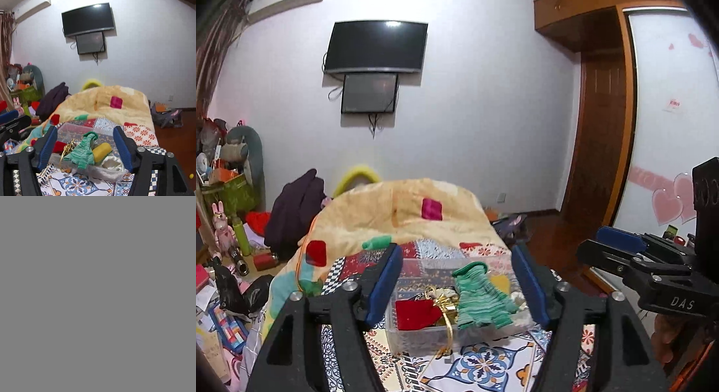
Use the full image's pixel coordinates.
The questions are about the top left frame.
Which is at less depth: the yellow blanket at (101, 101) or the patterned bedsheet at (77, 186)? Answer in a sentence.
The nearer to the camera, of the yellow blanket at (101, 101) and the patterned bedsheet at (77, 186), is the patterned bedsheet.

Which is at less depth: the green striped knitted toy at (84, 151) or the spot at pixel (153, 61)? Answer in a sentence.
The nearer to the camera, of the green striped knitted toy at (84, 151) and the spot at pixel (153, 61), is the green striped knitted toy at (84, 151).

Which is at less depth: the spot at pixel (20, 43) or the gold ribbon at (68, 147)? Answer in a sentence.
The nearer to the camera, of the spot at pixel (20, 43) and the gold ribbon at (68, 147), is the gold ribbon at (68, 147).

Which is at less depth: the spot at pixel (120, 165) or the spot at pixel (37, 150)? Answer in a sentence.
The nearer to the camera, of the spot at pixel (120, 165) and the spot at pixel (37, 150), is the spot at pixel (37, 150).

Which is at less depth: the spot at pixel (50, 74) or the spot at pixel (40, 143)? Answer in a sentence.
The nearer to the camera, of the spot at pixel (50, 74) and the spot at pixel (40, 143), is the spot at pixel (40, 143).

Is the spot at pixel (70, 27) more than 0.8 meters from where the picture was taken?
yes

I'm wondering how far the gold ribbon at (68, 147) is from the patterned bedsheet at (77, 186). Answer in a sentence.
The estimated distance from the gold ribbon at (68, 147) to the patterned bedsheet at (77, 186) is 0.124 meters.

